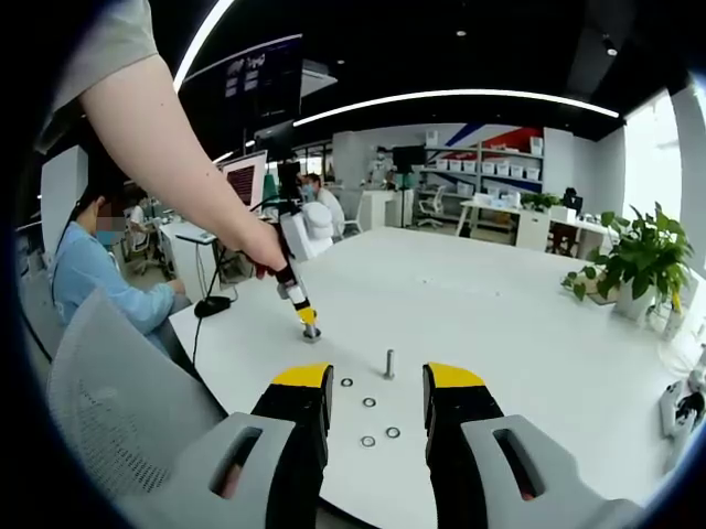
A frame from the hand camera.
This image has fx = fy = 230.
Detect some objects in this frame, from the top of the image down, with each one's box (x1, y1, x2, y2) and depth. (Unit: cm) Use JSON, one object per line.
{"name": "white storage bin", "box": [531, 137, 544, 155], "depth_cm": 361.9}
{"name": "white storage bin", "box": [449, 160, 463, 172], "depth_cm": 489.8}
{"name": "white storage bin", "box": [463, 160, 477, 174], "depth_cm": 471.2}
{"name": "white storage bin", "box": [482, 162, 495, 175], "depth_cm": 445.9}
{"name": "white storage bin", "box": [510, 164, 524, 177], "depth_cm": 408.1}
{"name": "white storage bin", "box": [457, 182, 473, 197], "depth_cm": 493.9}
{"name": "white office chair", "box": [417, 186, 446, 228], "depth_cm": 474.2}
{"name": "green potted plant", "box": [521, 193, 560, 213], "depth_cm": 257.9}
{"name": "metal bolt", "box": [385, 349, 395, 380], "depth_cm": 33.7}

